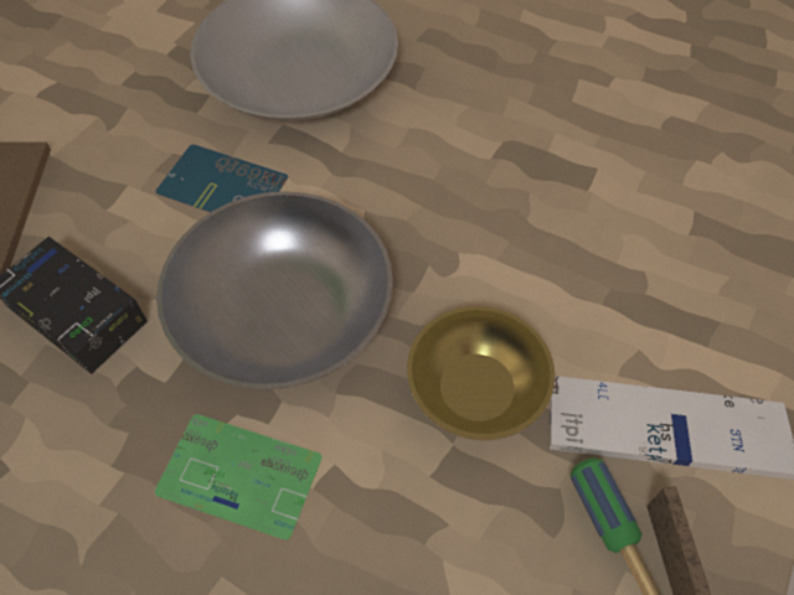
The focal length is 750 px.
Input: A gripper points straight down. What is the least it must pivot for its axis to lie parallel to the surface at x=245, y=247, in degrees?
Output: 51 deg
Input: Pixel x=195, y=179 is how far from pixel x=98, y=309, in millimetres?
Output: 140 mm
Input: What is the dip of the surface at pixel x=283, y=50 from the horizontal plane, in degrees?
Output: 0 deg
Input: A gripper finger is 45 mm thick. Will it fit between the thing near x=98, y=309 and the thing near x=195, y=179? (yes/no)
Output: yes
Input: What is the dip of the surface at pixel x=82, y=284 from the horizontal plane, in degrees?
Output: 0 deg
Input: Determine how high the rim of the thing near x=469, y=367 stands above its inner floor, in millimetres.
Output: 24 mm
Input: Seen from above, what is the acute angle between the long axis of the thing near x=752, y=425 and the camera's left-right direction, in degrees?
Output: 8 deg
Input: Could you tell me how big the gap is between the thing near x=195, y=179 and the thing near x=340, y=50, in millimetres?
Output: 34 mm
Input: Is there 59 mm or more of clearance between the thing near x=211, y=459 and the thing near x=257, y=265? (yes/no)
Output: no
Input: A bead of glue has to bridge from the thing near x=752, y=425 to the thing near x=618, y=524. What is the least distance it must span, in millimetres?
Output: 8 mm
